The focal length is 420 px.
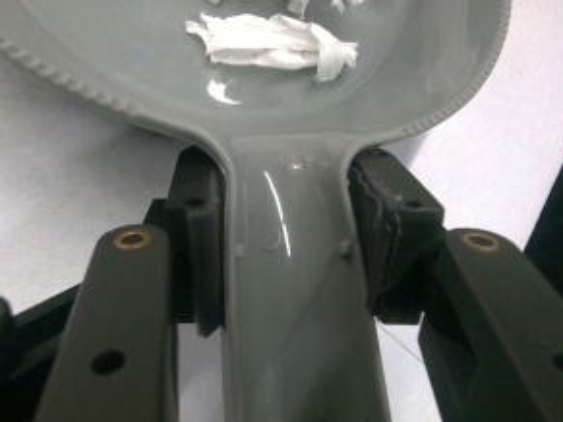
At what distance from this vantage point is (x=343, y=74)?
139 millimetres

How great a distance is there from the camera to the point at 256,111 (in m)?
0.12

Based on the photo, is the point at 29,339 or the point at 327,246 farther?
the point at 327,246

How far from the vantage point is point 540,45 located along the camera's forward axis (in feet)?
0.64

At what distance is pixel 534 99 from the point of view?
0.608 ft

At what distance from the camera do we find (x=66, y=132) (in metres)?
0.11

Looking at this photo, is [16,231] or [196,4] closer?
[16,231]

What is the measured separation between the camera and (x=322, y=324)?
0.274 ft

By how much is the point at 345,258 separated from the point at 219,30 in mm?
79

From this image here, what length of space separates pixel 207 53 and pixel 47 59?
0.05 meters

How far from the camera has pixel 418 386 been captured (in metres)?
0.13

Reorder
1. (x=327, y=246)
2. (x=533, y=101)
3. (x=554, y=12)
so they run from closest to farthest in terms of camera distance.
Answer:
(x=327, y=246), (x=533, y=101), (x=554, y=12)

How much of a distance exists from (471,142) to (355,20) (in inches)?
2.52

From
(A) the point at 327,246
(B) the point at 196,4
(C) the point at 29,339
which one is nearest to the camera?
(C) the point at 29,339

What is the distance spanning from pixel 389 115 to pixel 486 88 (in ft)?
0.25

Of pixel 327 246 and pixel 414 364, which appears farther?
pixel 414 364

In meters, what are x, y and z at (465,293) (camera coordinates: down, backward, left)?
(0.013, -0.068, -0.029)

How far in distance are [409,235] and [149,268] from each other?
4.8cm

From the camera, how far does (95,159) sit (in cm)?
11.0

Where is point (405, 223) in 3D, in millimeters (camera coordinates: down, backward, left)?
(2, -80, -23)

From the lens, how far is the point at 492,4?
0.475 feet

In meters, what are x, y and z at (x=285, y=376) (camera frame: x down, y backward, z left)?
(0.031, -0.079, -0.001)

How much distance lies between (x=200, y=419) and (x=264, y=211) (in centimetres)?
5.7
